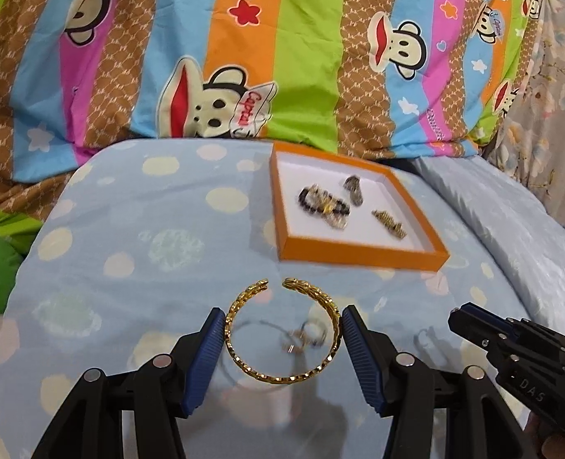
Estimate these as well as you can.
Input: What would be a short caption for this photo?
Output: Gripper holding a gold bangle over a bed
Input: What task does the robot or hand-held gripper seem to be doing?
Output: It seems to be moving jewellery into or out of a tray.
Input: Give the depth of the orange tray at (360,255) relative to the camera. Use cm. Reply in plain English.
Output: Somewhere near 23.9 centimetres.
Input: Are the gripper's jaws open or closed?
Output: Partly open, around a bangle
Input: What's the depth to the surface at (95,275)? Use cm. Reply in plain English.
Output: Somewhere near 17.2 centimetres.
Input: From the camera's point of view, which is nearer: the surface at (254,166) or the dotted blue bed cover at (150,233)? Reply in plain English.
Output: The dotted blue bed cover at (150,233) is closer to the camera.
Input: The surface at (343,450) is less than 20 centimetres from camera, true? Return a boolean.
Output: True
